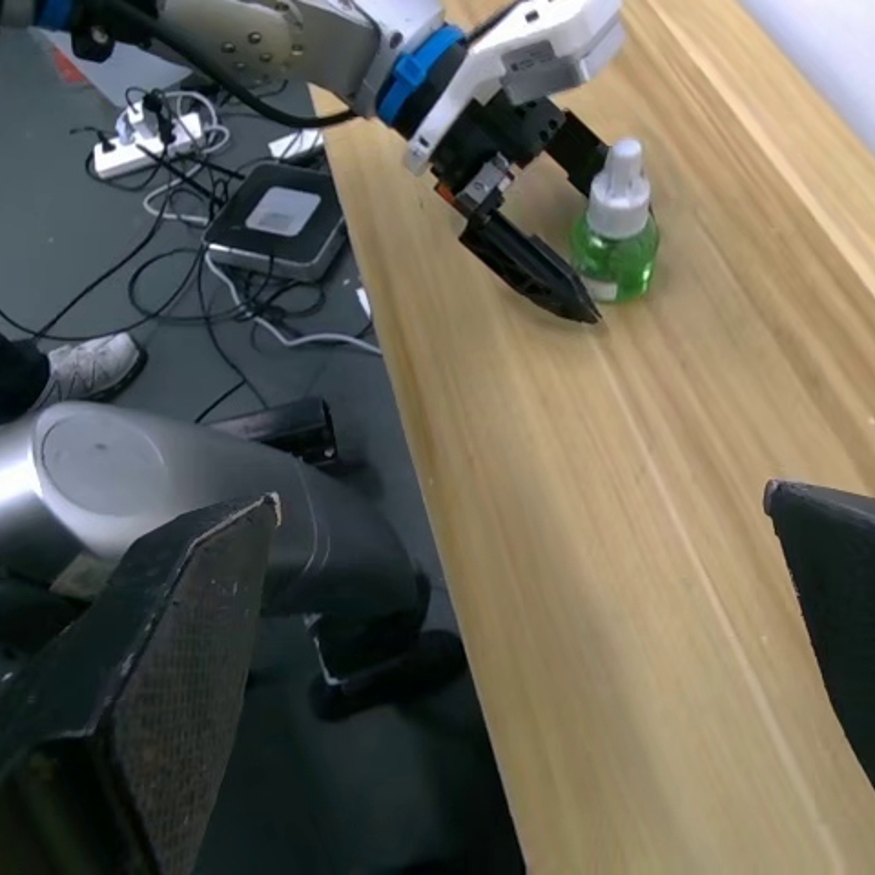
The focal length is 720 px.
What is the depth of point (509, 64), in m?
0.289
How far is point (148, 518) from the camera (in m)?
0.335
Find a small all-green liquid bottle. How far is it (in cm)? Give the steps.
Position in the image: (617, 236)
Edges: (607, 155), (620, 299)
Size in the image = √((620 − 607)² + (299 − 155)²) = 145 px
True size ≈ 6.6 cm
Depth = focal length × true size / size in the image = 720 × 6.6 / 145 = 32.8 cm
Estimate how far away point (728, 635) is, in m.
0.265
